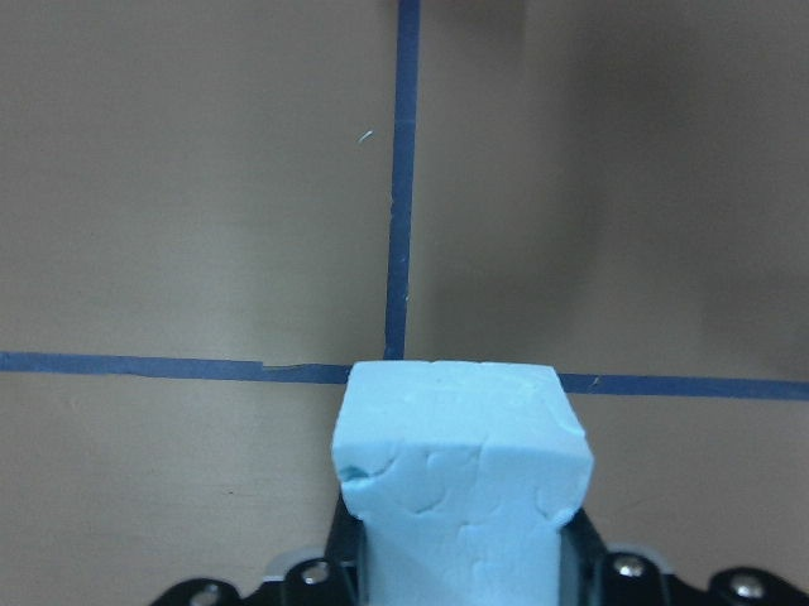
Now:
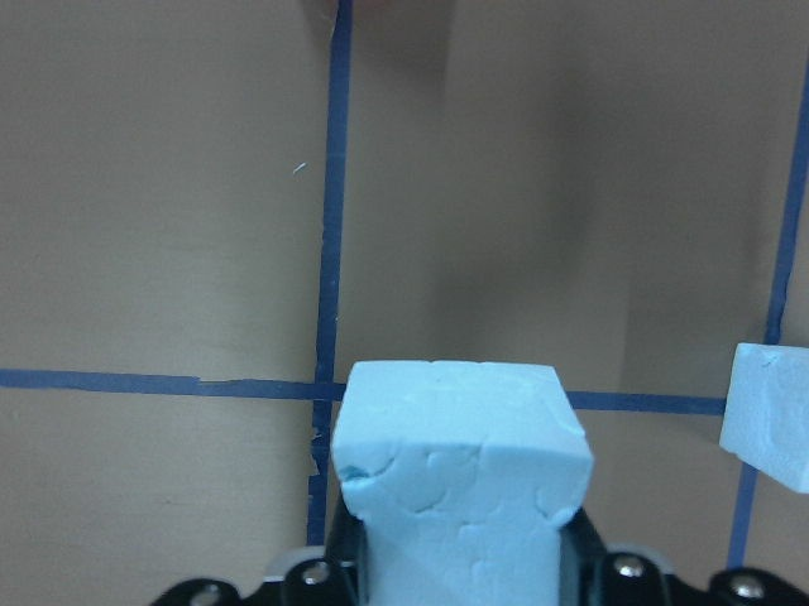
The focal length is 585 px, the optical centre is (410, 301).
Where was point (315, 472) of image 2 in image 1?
hidden
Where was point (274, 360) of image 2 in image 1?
[341, 343]
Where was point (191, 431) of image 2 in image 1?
[255, 418]
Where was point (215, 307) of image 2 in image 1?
[279, 287]
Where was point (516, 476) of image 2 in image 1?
moved
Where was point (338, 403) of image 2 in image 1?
hidden
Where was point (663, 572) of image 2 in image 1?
on the gripper
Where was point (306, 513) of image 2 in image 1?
hidden
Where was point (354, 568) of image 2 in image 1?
on the gripper
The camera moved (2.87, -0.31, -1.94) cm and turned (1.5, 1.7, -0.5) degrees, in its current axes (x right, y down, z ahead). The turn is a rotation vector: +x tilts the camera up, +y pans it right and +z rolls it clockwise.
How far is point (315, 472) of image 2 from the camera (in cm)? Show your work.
In image 1: hidden, so can't triangulate
Depth by eye: about 31.9 cm
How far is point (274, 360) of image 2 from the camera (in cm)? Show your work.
In image 1: (341, 343)
Lens distortion: small
Corrected for the turn = (341, 343) rotated by (-1.5, -1.7, 0.5) degrees = (323, 358)
Disparity in x = 323 - 274 = 49 px
Pixels from centre = 323 - 410 = -87 px
Depth = (focal length * move right - pixels from centre * move ahead) / disparity = (585 * 2.87 - (-87) * (-1.94)) / 49 = (1678.95 - 168.78) / 49 = 1510.17 / 49 = 30.8 cm
